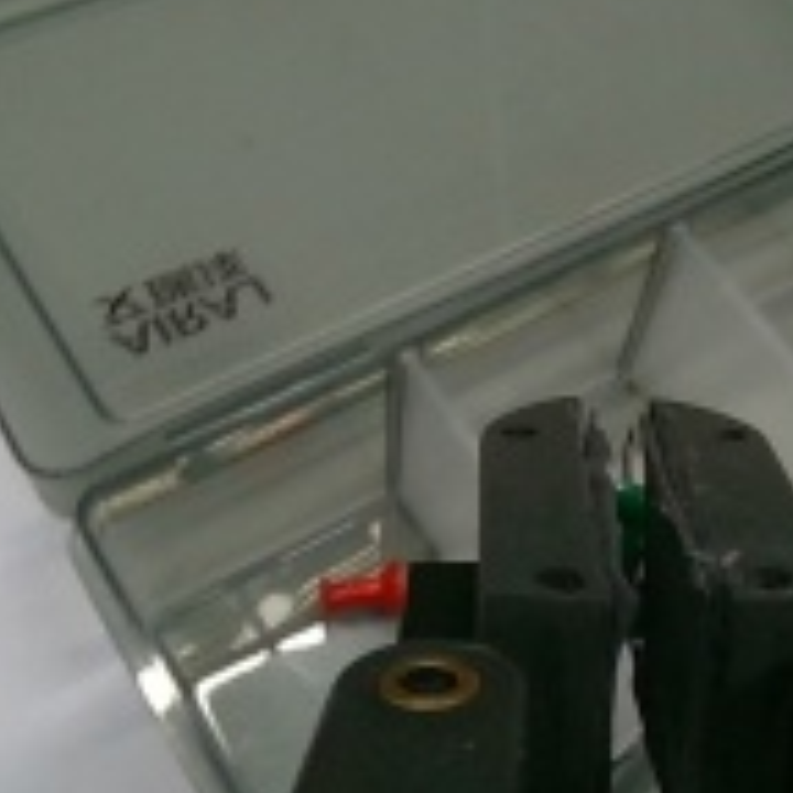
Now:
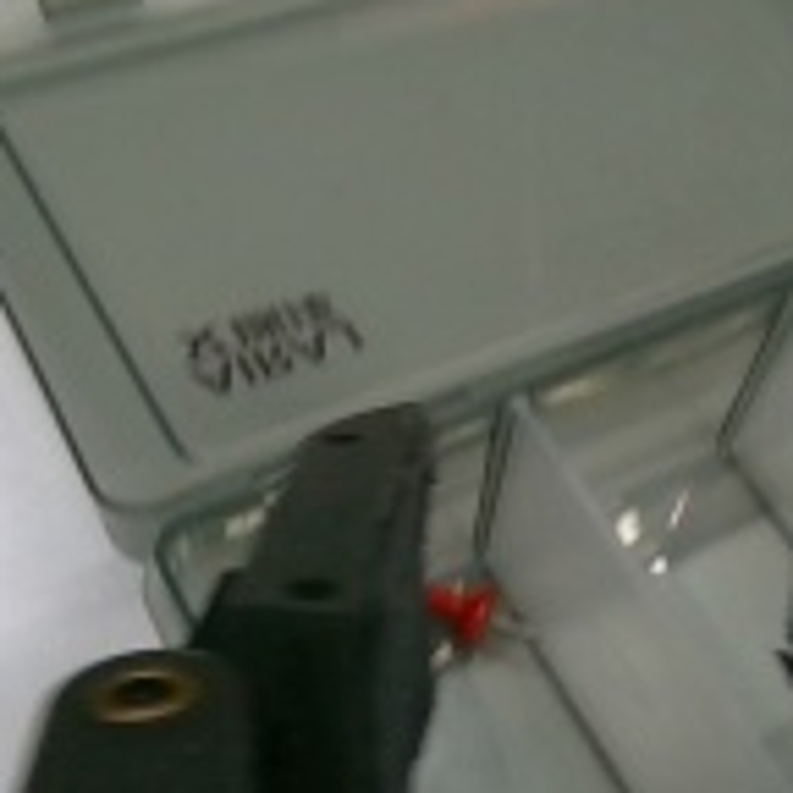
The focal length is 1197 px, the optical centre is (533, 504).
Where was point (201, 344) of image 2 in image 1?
[118, 307]
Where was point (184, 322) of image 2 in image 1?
[102, 286]
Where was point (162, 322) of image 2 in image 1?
[82, 287]
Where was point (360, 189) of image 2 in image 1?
[269, 139]
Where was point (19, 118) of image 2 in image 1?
out of view
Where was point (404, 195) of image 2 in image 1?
[313, 142]
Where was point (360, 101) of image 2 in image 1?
[267, 48]
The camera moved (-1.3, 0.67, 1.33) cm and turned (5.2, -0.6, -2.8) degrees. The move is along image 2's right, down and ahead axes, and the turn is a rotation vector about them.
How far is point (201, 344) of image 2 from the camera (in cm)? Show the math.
Same point in image 1: (118, 307)
Lens distortion: small
With the camera's turn undone = (118, 307) rotated by (-5.2, 0.6, 2.8) degrees = (144, 398)
Shift in x = 144 - 201 = -57 px
Pixels from centre = 144 - 533 = -389 px
Depth = (focal length * move right - pixels from centre * move ahead) / shift = (1197 * (-1.3) - (-389) * 1.33) / (-57) = (-1556.1 - (-517.37)) / (-57) = -1038.73 / (-57) = 18.2 cm
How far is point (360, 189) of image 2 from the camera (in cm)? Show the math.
Same point in image 1: (269, 139)
Lens distortion: small
With the camera's turn undone = (269, 139) rotated by (-5.2, 0.6, 2.8) degrees = (303, 244)
Shift in x = 303 - 360 = -57 px
Pixels from centre = 303 - 533 = -230 px
Depth = (focal length * move right - pixels from centre * move ahead) / shift = (1197 * (-1.3) - (-230) * 1.33) / (-57) = (-1556.1 - (-305.9)) / (-57) = -1250.2 / (-57) = 21.9 cm
